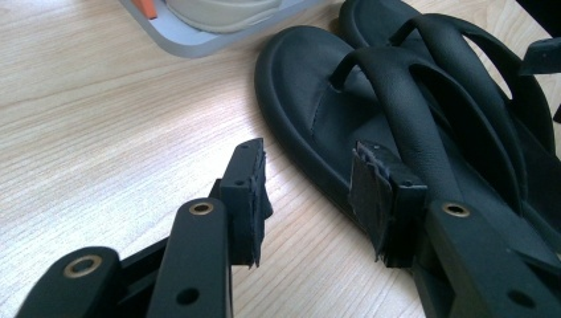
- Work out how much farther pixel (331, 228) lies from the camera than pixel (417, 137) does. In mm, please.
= 25
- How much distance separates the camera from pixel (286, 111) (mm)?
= 183
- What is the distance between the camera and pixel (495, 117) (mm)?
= 192
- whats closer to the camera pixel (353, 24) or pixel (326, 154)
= pixel (326, 154)
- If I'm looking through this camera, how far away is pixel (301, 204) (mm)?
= 183
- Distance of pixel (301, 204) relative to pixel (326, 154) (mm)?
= 36
